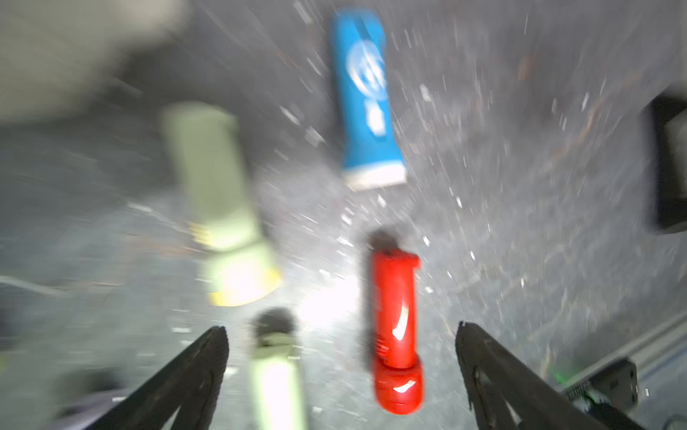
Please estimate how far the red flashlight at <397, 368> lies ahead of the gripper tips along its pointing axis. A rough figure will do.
6 centimetres in the pointing direction.
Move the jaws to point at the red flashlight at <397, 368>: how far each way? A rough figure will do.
5 centimetres to the right and 12 centimetres down to line up with the red flashlight at <397, 368>.
